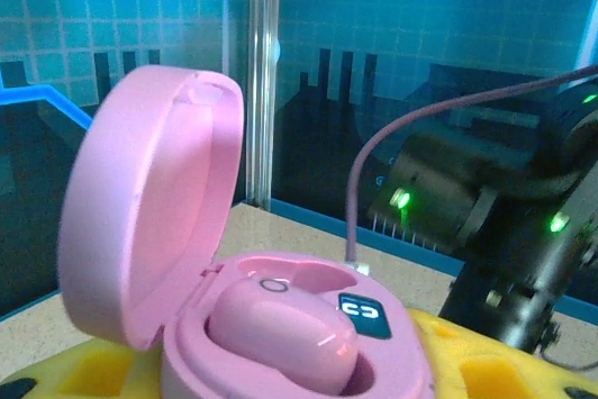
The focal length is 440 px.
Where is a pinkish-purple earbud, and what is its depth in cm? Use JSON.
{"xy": [266, 320], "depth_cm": 5.5}
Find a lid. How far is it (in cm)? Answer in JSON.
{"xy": [112, 283], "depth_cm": 4.6}
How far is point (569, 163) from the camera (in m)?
0.220
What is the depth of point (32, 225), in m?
0.546
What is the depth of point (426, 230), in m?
0.262
